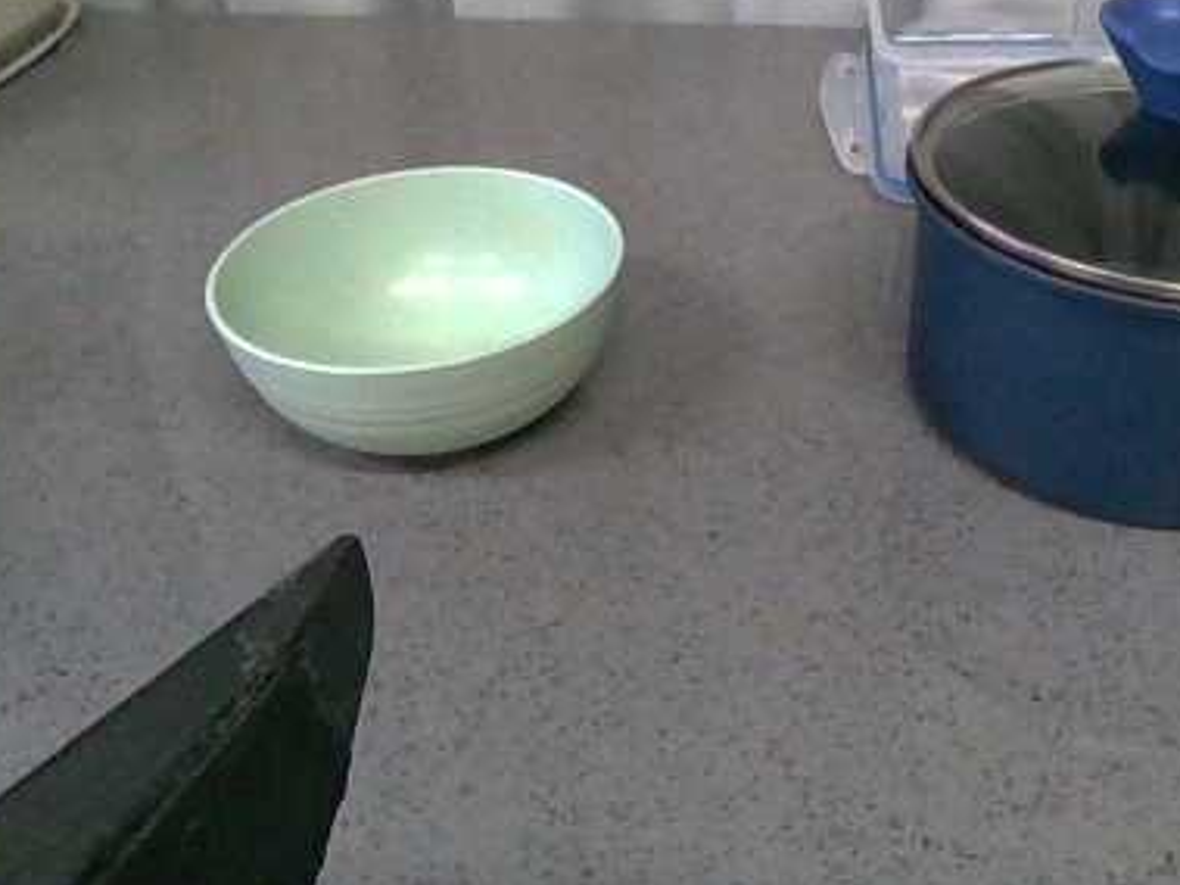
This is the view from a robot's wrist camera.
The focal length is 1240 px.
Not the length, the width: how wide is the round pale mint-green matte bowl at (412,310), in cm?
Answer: about 12.5 centimeters
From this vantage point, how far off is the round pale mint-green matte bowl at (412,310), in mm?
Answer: about 463 millimeters
